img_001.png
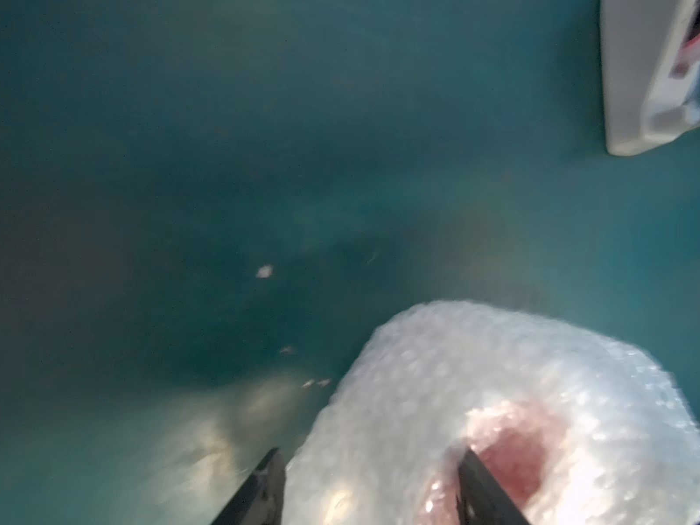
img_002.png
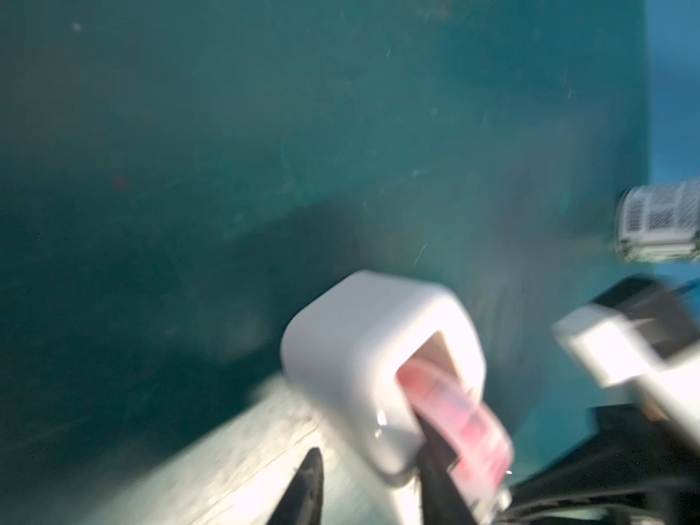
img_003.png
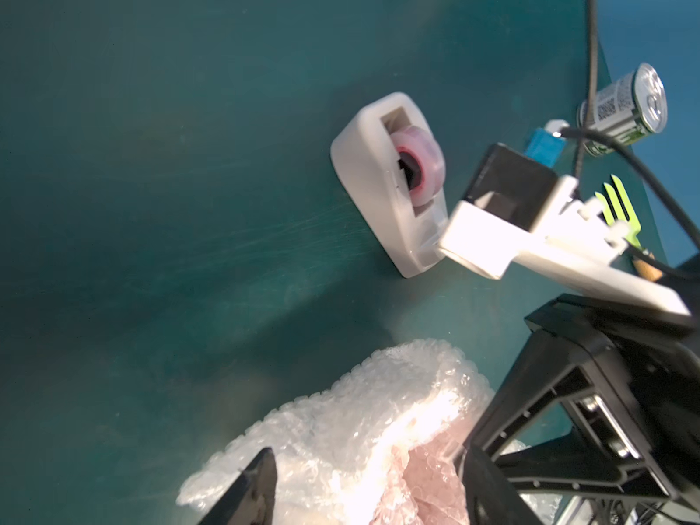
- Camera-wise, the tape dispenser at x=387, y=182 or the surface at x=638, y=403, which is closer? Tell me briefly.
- Closer: the surface at x=638, y=403
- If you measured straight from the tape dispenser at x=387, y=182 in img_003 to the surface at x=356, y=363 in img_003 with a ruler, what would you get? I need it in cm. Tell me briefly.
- Roughly 12.6 cm in a straight line.
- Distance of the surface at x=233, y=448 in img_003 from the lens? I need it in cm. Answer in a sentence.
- The camera is 15.7 cm from the surface at x=233, y=448 in img_003.
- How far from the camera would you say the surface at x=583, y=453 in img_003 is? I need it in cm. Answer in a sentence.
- It's about 12.1 cm away.
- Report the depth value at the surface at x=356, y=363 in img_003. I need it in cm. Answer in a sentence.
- It's 22.2 cm away.
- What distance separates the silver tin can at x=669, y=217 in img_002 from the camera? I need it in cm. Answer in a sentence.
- Its depth is about 25.0 cm.
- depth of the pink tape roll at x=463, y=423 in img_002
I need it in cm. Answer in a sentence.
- It's 9.2 cm away.
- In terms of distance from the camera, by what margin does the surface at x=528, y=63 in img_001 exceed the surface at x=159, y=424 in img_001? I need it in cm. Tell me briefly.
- 5.3 cm farther.
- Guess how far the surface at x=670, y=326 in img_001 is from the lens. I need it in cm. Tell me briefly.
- Around 26.3 cm.
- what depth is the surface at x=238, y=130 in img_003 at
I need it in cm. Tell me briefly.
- Close to 20.2 cm.
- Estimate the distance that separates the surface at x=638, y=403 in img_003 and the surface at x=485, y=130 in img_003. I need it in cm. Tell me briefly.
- 25.8 cm
